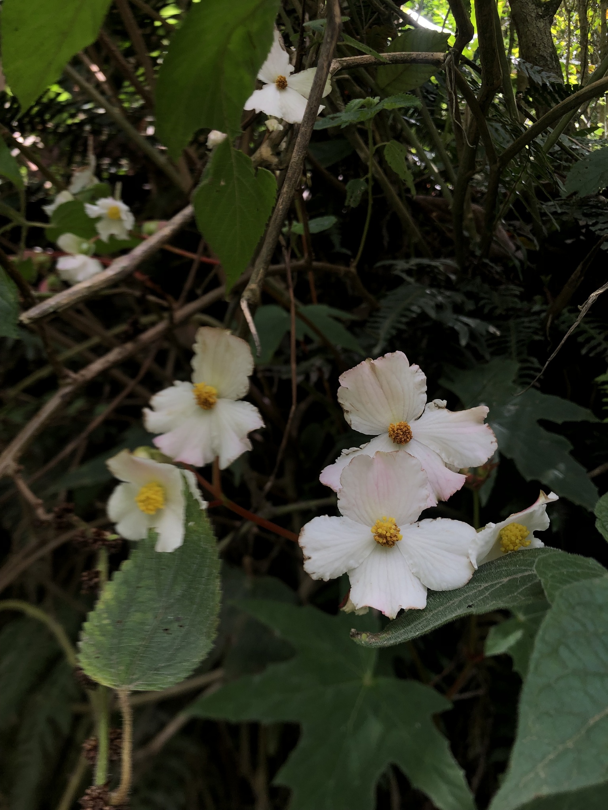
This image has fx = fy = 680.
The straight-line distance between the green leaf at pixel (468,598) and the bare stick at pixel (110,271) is 211 millimetres.
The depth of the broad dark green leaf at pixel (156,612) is 223 millimetres.
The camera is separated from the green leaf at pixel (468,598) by 203 millimetres.
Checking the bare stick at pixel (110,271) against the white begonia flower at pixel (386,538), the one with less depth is the white begonia flower.
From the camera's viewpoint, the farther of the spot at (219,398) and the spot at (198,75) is the spot at (219,398).
